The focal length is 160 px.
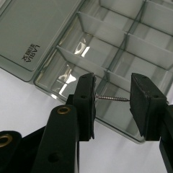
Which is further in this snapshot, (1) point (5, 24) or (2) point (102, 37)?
(1) point (5, 24)

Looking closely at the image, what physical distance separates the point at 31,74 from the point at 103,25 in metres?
0.105

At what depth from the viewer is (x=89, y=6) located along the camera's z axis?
0.745ft

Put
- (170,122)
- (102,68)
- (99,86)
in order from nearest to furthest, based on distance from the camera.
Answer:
(170,122) < (102,68) < (99,86)

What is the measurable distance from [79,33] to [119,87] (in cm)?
9.4

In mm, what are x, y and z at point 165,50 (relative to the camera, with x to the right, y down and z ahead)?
(83, -37, 156)

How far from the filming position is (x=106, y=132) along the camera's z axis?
0.611 feet

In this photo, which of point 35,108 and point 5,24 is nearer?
point 35,108

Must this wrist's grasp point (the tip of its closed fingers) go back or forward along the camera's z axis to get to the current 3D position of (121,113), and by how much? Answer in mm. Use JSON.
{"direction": "forward", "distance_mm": 78}

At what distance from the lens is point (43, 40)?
22.1 centimetres

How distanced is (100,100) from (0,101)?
5.24 inches

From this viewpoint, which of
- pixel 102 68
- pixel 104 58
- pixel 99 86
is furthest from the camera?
pixel 104 58

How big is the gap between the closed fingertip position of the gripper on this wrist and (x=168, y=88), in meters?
0.075

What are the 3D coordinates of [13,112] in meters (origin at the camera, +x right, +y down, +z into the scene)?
(-0.094, 0.034, 0.211)

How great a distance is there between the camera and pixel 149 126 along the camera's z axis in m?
0.078

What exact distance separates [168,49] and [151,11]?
0.053 m

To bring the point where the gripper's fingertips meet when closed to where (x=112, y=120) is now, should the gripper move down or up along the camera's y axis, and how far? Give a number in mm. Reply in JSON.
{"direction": "down", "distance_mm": 34}

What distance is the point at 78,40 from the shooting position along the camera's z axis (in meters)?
0.218

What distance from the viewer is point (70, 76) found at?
0.209 meters

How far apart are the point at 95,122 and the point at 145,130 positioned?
0.379ft

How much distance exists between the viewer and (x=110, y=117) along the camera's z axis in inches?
7.46

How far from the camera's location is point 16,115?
20.9 centimetres

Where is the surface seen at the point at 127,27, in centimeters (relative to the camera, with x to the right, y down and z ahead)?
(5.7, -8.3, 21.3)

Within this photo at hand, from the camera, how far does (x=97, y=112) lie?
0.193 metres

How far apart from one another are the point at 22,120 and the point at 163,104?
18.1 centimetres

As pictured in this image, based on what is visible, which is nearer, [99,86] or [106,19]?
[99,86]

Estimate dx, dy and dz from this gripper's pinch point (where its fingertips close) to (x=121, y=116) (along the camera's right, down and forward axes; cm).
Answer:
(2.1, 3.0, 7.7)
